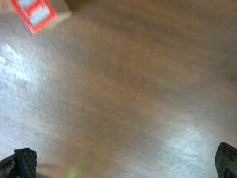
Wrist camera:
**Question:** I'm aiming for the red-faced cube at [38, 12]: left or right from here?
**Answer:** left

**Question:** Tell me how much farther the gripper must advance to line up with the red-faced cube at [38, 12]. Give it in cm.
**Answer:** 8.4

